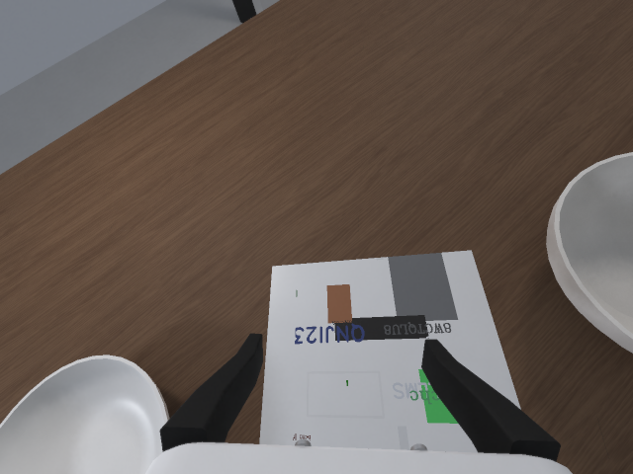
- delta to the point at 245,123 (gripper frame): 0.14 metres left / 0.18 metres up / 0.32 metres forward
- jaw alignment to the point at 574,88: 0.31 metres right / 0.20 metres up
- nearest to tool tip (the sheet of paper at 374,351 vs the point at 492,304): the sheet of paper
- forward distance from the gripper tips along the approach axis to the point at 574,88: 0.24 metres
